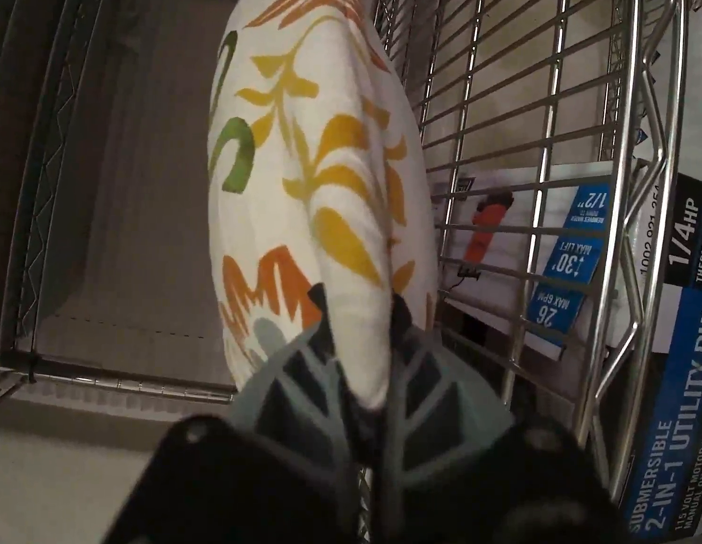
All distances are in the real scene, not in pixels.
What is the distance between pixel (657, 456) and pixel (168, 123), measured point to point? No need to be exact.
27 in
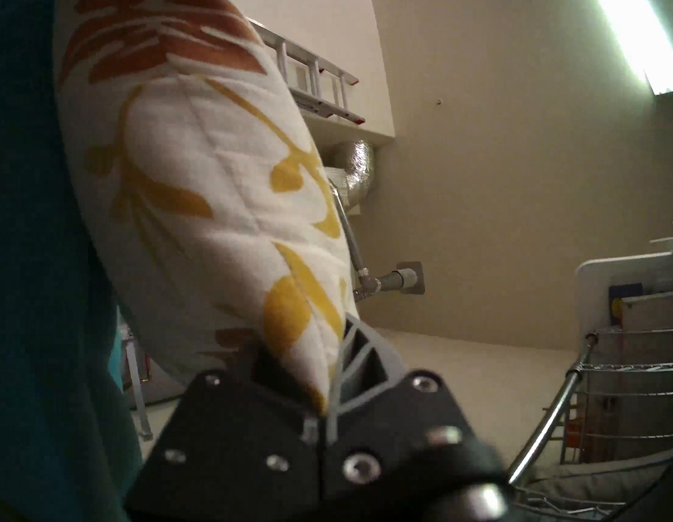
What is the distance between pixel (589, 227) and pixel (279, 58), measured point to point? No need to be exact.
85 in
